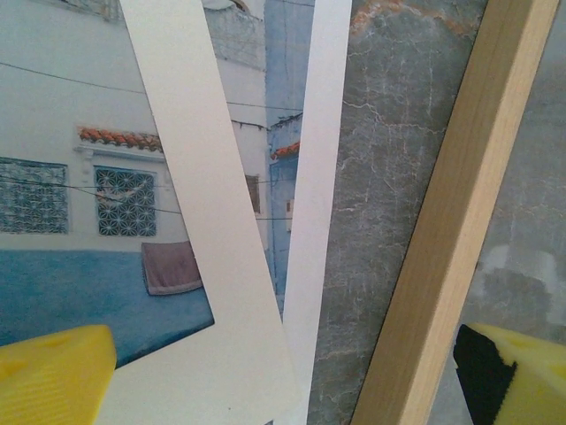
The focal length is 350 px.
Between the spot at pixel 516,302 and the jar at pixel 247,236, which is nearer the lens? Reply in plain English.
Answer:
I don't see any jar in this image.
How far is the spot at pixel 197,310 from me, looking through this camera? Reply in plain English.
Answer:
Depth: 4.8 inches.
mat visible?
Answer:
Yes
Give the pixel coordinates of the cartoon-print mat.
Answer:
I'd need a view that shows the cartoon-print mat, and this one doesn't.
